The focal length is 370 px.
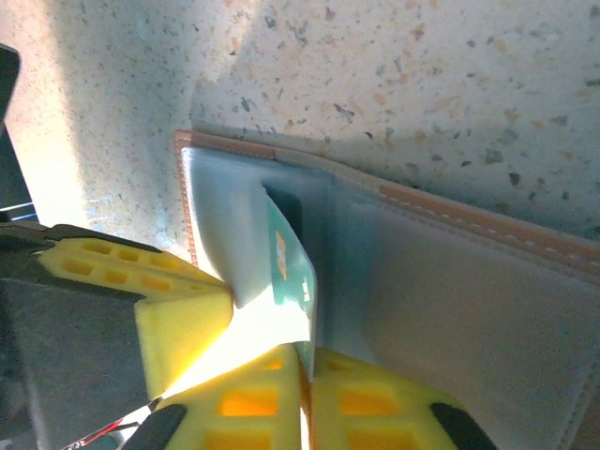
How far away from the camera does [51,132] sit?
12.44 inches

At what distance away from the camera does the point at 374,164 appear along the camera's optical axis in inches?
3.55

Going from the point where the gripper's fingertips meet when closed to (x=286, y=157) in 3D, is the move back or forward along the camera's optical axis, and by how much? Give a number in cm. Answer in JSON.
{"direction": "forward", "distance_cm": 1.8}

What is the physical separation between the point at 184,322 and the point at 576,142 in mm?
111

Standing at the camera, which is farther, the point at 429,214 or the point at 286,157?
the point at 286,157

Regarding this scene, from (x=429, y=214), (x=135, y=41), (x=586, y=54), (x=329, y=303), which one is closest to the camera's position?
(x=586, y=54)

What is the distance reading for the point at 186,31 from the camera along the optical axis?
0.128 m

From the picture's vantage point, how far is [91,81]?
0.210 m

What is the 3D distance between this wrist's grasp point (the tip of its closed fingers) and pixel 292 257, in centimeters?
2.8

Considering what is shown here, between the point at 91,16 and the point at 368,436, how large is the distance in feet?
0.721

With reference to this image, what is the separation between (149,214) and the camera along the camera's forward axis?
0.209 metres

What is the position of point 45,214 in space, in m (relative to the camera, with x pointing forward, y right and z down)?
(0.475, -0.334, -0.019)

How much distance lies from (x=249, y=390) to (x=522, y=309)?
55mm

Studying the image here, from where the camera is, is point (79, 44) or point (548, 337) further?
point (79, 44)

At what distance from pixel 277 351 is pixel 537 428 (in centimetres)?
5.6

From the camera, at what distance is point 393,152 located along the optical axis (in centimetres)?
8.5

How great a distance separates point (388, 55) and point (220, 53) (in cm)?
6.3

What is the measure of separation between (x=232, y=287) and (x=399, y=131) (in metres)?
0.093

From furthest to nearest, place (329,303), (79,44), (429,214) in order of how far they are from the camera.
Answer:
(79,44) → (329,303) → (429,214)

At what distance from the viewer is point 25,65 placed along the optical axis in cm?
30.6

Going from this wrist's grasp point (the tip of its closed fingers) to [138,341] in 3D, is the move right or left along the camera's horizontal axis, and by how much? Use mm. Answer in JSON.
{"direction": "left", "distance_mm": 50}

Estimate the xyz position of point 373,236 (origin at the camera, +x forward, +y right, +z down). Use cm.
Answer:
(9.0, 1.8, 0.2)

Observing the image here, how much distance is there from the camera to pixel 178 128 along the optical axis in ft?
0.506

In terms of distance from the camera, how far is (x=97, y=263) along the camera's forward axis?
0.120 m

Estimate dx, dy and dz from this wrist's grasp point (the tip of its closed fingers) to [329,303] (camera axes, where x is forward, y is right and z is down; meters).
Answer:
(0.018, 0.007, -0.012)

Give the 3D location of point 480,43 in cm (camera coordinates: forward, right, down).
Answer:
(6.6, 3.2, -3.4)

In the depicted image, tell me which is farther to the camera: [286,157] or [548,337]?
[286,157]
